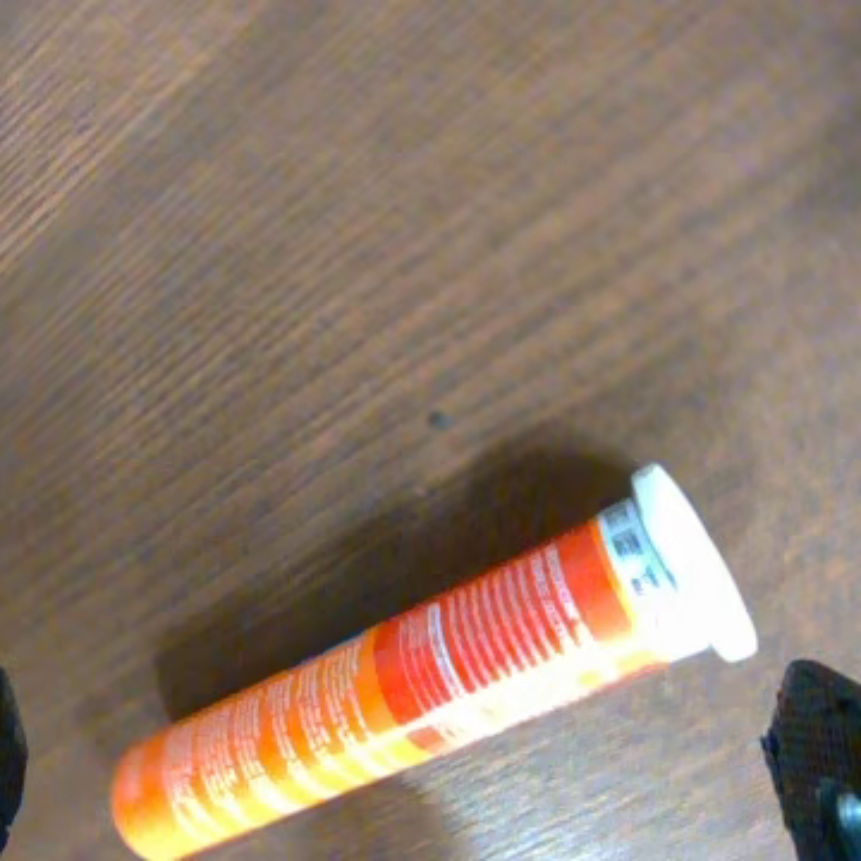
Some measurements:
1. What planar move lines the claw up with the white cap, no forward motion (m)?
right: 0.045 metres and up: 0.003 metres
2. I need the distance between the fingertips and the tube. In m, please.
approx. 0.049 metres
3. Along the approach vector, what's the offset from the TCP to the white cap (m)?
approx. 0.039 metres
